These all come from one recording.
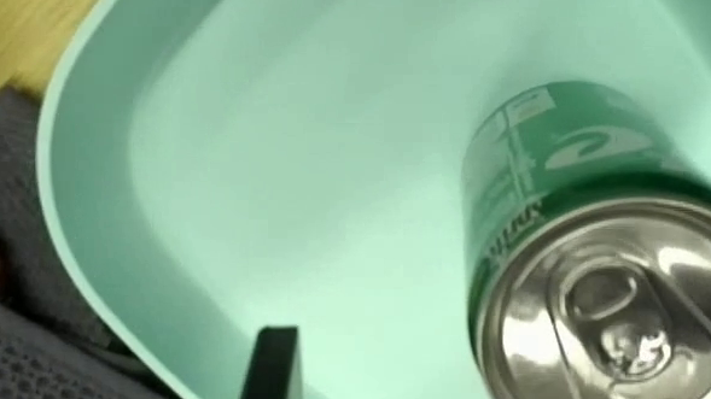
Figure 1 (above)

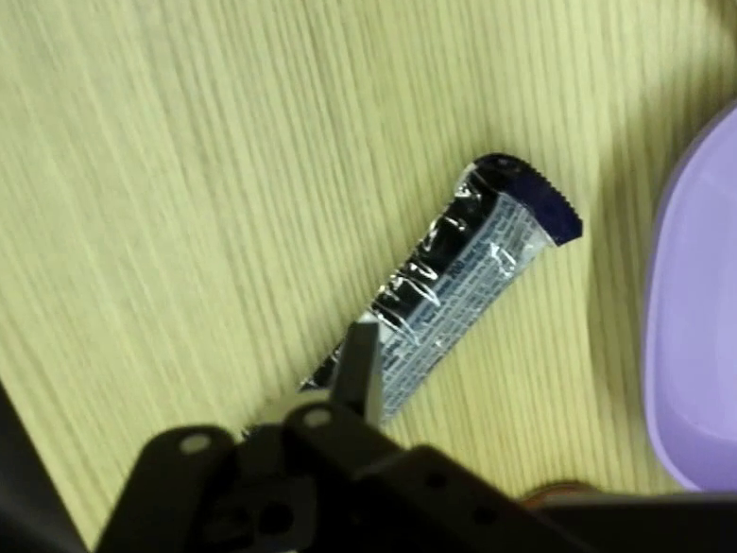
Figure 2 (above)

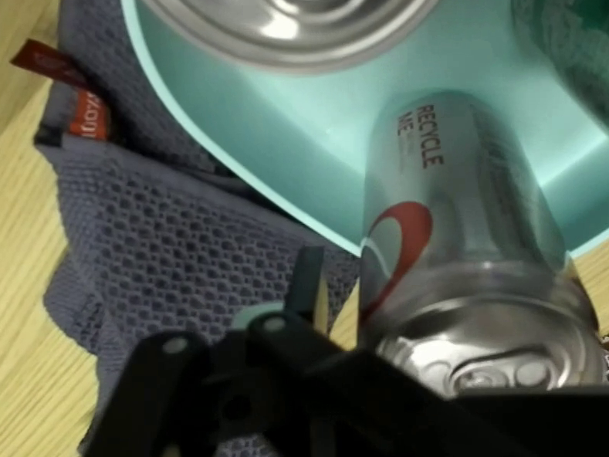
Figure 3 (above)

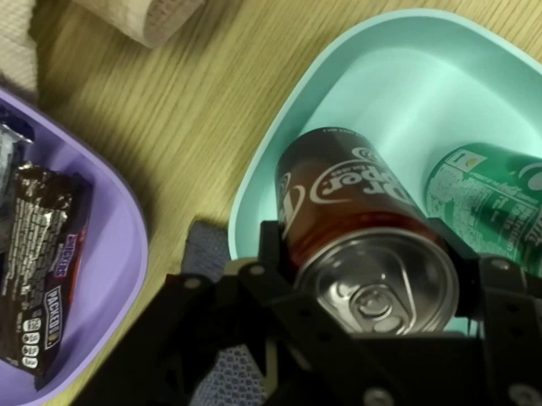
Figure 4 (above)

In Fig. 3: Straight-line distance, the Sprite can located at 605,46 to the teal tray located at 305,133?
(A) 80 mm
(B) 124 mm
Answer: (B) 124 mm
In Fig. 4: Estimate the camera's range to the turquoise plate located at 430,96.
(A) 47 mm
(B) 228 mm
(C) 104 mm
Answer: (B) 228 mm
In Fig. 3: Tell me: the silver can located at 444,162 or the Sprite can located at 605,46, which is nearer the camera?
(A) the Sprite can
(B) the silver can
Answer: (A) the Sprite can
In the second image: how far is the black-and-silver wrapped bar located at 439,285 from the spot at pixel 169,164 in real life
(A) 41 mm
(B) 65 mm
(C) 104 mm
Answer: (C) 104 mm
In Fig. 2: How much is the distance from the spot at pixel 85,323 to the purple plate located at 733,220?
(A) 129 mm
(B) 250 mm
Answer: (B) 250 mm
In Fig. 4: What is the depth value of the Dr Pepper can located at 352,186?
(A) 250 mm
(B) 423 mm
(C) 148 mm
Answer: (C) 148 mm
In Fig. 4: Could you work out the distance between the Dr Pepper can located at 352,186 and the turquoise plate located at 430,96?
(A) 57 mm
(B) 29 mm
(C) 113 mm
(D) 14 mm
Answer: (C) 113 mm
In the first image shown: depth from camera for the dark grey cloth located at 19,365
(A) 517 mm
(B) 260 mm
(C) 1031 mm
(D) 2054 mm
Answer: (B) 260 mm
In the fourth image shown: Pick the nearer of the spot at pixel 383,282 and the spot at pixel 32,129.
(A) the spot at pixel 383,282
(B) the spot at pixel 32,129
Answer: (A) the spot at pixel 383,282
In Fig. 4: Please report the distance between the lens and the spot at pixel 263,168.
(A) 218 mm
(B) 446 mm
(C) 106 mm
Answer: (A) 218 mm
